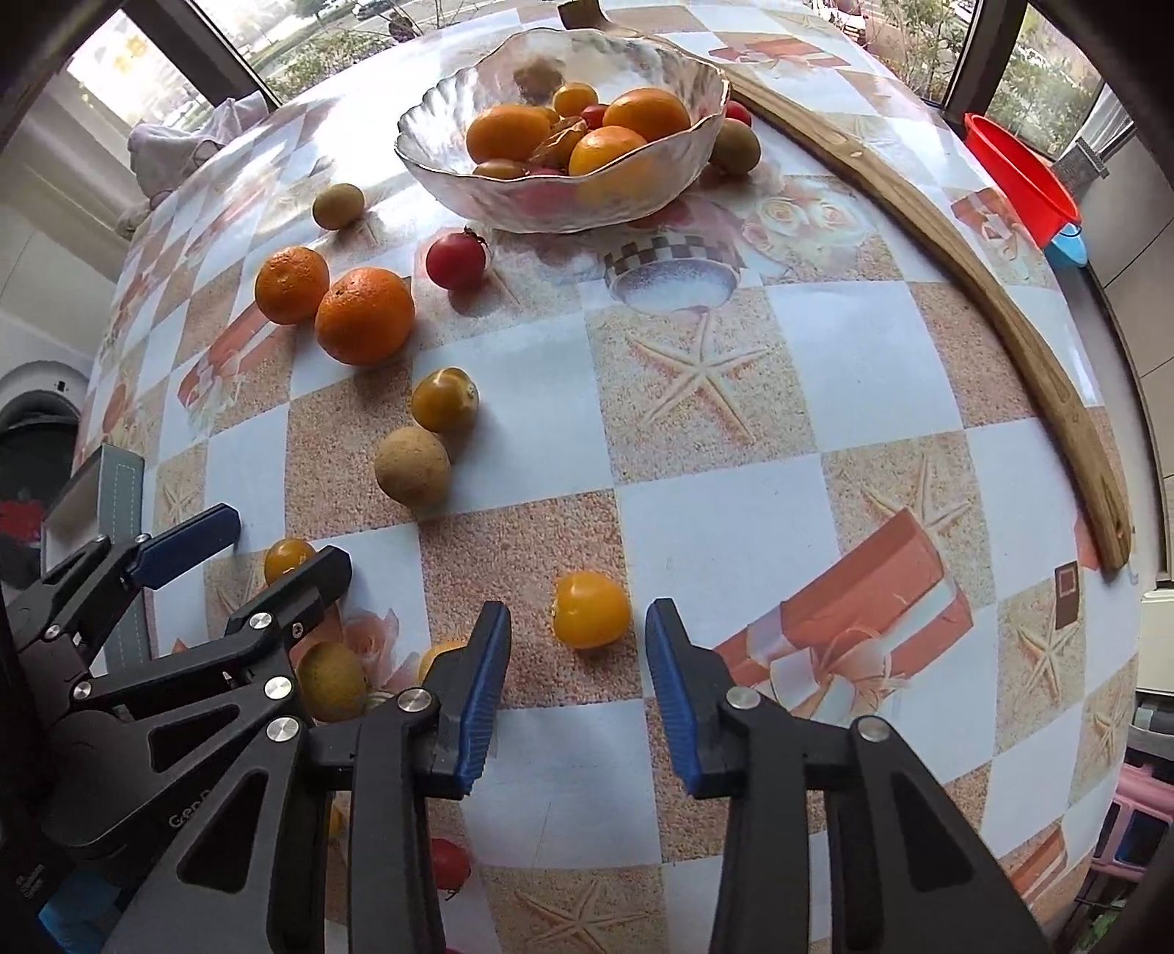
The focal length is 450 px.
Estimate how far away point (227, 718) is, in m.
0.070
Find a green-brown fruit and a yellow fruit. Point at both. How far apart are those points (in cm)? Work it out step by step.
Green-brown fruit: pixel (734, 147), depth ≈ 13.1 cm
Yellow fruit: pixel (591, 610), depth ≈ 11.5 cm
Difference across the image ≈ 18.0 cm
Depth difference = 13.1 − 11.5 = 1.6 cm
Total distance = √(difference across the image² + depth difference²) = √(18.0² + 1.6²) = 18.1 cm
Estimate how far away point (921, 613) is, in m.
0.110
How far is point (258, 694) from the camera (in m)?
0.077
